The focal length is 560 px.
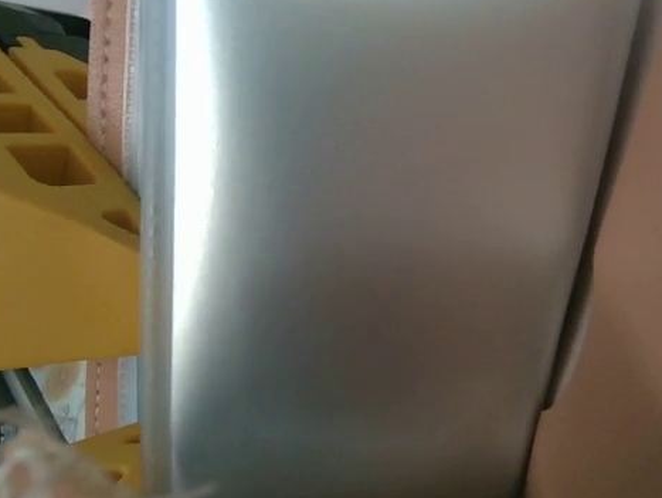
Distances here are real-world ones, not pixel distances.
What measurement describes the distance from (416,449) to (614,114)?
0.044 meters

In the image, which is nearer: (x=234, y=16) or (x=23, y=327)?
(x=234, y=16)

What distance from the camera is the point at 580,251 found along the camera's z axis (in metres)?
0.060

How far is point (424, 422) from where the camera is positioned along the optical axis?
0.216ft

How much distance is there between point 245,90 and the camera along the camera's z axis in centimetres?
5.5

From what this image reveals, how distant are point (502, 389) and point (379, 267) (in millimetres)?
21

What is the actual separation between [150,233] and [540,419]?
2.02 inches

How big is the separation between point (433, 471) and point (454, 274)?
25mm

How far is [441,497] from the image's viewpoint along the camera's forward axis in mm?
69

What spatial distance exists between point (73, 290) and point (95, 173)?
0.065 feet

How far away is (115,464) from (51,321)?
1.06 inches

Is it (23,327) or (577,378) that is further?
(23,327)

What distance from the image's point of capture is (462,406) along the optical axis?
6.5cm

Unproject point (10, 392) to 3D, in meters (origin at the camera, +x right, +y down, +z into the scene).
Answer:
(-0.252, 0.113, 0.460)

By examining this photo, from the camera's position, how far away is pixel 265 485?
67 mm

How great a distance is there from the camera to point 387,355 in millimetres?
63

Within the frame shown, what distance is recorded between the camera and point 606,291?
59 millimetres

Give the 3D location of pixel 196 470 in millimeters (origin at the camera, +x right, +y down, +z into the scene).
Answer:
(-16, 26, 67)

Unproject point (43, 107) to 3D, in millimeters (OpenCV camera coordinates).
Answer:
(-51, -25, 101)

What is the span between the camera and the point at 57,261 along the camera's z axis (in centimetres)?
8.5
